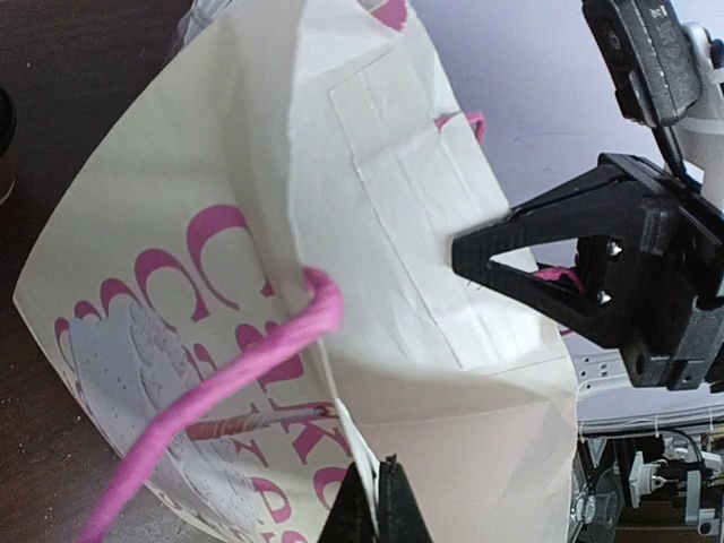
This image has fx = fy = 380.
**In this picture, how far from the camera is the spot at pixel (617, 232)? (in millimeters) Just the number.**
113

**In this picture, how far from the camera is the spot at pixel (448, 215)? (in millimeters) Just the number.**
143

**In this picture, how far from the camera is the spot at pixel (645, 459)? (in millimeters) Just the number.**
1030

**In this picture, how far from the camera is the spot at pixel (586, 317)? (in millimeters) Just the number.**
136

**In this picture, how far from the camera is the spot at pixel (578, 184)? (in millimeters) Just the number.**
133

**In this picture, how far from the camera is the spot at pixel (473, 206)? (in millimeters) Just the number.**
142

